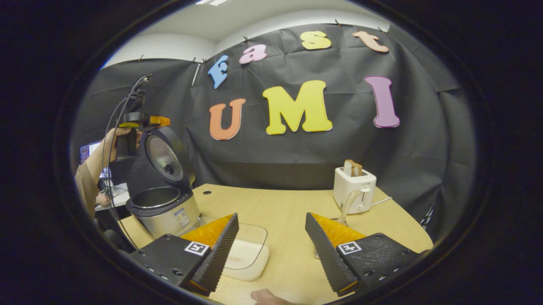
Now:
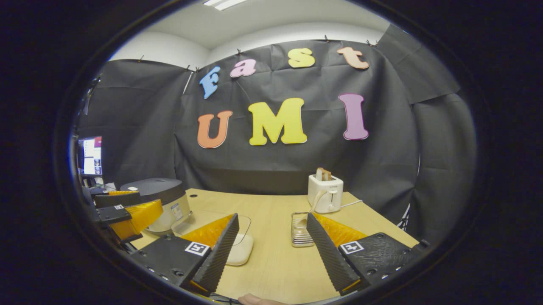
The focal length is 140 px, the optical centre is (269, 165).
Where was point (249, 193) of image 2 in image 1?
[269, 188]
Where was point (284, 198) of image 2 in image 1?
[308, 195]
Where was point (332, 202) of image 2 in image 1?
[363, 202]
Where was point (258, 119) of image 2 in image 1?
[275, 105]
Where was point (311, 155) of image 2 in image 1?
[337, 144]
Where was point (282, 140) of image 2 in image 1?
[303, 128]
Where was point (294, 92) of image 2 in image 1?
[313, 75]
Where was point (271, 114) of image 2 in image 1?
[289, 99]
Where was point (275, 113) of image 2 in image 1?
[293, 98]
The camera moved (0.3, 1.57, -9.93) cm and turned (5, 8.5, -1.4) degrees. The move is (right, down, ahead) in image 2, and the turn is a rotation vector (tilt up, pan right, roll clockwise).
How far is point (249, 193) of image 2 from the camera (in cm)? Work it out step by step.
Same point in image 1: (269, 188)
Lens distortion: small
Corrected for the turn = (269, 188) rotated by (-5, -8.5, 1.4) degrees = (247, 201)
Parallax in y = 201 - 193 = 8 px, too small to triangulate
Depth ~ 91.2 cm
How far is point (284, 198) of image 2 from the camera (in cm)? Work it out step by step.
Same point in image 1: (308, 195)
Lens distortion: too large to triangulate
Depth ~ 79.0 cm
